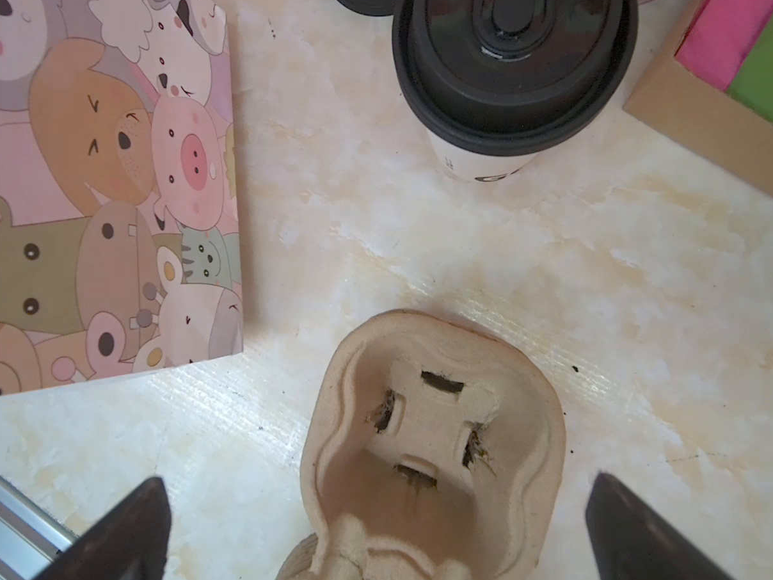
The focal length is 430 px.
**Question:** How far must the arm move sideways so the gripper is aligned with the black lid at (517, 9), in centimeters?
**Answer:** That's 4.9 cm right.

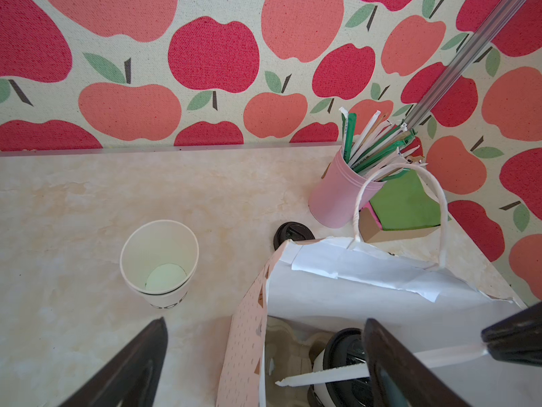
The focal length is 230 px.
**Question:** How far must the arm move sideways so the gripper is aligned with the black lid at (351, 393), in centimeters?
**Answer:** That's 9.1 cm right.

